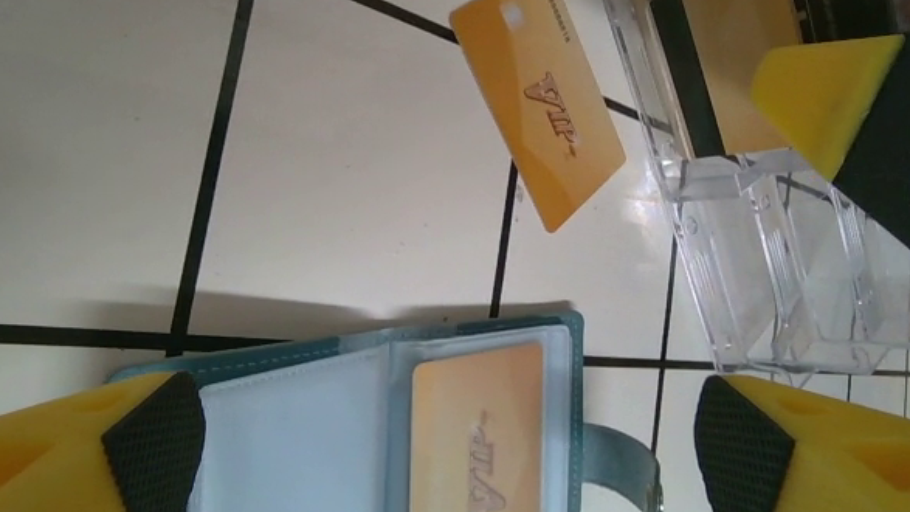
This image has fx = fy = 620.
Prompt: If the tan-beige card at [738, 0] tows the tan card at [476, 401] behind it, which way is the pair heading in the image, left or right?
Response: Right

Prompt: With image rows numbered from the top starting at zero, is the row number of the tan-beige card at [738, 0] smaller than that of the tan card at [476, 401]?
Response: Yes

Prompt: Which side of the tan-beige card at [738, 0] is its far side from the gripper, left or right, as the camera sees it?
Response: Right

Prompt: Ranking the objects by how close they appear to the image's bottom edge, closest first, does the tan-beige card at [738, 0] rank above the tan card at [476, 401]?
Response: No

